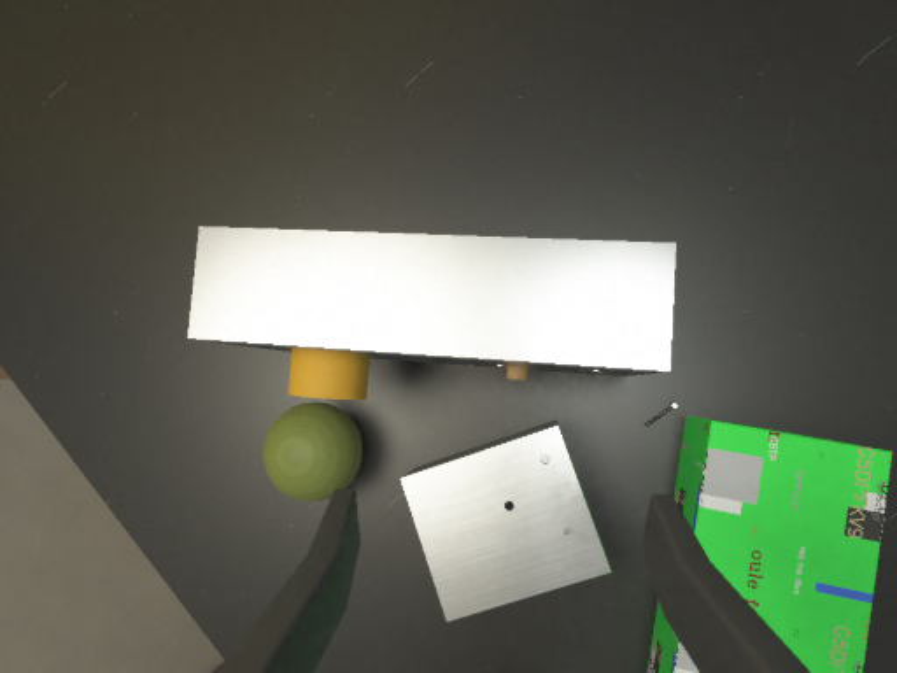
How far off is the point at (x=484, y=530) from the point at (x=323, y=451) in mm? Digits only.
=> 96
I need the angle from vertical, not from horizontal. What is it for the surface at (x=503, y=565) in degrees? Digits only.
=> 90
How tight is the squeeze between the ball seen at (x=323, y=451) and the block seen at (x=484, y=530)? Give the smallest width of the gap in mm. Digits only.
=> 28
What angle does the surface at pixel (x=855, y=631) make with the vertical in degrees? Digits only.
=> 90
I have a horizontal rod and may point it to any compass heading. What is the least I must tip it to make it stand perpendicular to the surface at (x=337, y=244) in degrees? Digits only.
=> 90
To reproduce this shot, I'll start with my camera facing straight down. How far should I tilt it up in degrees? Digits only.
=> 10
